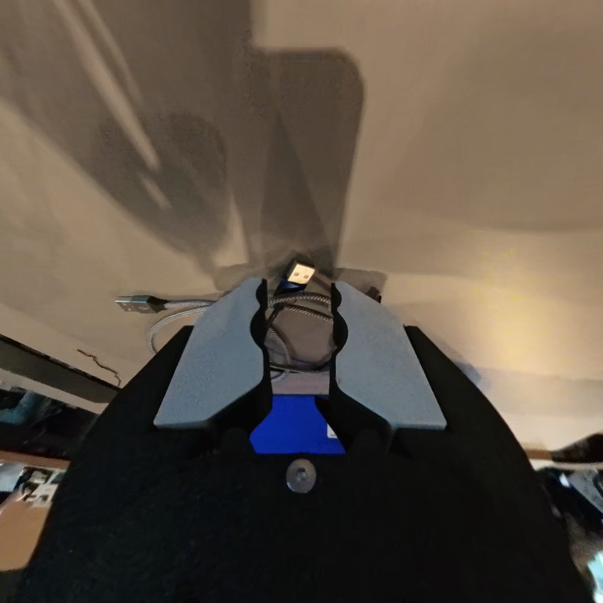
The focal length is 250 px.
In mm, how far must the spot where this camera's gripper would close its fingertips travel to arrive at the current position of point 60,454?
1915

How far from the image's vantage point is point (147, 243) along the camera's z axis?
13.8 cm

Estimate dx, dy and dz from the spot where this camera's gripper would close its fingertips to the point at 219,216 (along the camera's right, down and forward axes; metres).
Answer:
(-0.038, -0.031, -0.022)

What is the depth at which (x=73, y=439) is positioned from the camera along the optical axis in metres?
1.335

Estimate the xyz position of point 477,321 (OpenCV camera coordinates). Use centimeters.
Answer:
(11.6, 1.3, 16.6)

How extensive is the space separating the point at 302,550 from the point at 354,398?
3.3 cm

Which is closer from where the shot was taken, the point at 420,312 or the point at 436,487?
the point at 436,487

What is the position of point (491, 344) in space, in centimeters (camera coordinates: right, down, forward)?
(14.0, 3.2, 18.6)

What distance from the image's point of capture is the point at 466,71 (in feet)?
0.246

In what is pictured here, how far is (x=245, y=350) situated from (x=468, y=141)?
0.346ft

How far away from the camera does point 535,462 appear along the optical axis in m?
0.421

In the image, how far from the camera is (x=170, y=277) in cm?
15.8

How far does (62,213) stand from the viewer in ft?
0.417

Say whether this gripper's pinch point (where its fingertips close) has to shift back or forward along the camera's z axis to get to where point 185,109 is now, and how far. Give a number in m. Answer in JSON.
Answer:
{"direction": "back", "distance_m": 0.054}

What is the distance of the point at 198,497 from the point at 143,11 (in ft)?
0.402

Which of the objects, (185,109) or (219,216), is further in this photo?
(219,216)

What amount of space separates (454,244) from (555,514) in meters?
4.624

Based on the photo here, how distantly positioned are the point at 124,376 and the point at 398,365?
1.111 ft

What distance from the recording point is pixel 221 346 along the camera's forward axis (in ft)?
0.273

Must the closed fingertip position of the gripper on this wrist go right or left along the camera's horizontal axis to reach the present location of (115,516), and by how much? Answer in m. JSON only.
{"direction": "left", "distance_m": 0.031}

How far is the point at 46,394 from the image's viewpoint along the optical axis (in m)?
0.396

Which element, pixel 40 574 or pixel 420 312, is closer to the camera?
pixel 40 574

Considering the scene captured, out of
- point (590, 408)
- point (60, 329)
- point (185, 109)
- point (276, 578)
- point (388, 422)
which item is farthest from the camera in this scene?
point (590, 408)

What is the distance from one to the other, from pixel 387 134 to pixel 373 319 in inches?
2.61

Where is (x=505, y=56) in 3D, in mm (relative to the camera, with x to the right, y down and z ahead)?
(58, -70, 72)

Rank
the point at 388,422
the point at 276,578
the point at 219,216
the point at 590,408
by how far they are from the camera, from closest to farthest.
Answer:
the point at 276,578 < the point at 388,422 < the point at 219,216 < the point at 590,408

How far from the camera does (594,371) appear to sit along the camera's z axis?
0.202m
